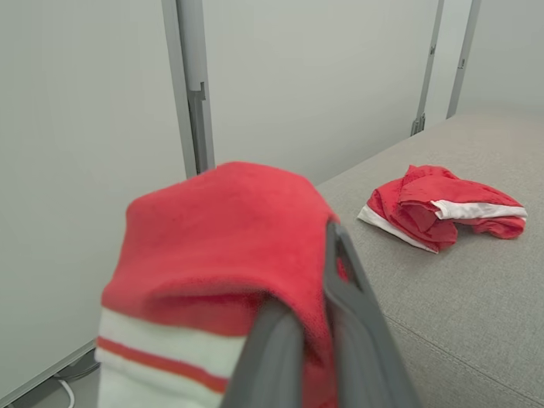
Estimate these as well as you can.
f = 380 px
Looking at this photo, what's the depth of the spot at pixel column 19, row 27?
Approx. 20.4 in

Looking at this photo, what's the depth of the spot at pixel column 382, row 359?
Approx. 2.5 in

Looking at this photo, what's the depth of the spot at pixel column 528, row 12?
Approx. 44.6 in

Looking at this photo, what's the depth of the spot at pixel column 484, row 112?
Approx. 43.2 in

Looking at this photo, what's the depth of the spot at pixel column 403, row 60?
Approx. 50.7 in

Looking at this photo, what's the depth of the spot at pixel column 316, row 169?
Approx. 44.6 in

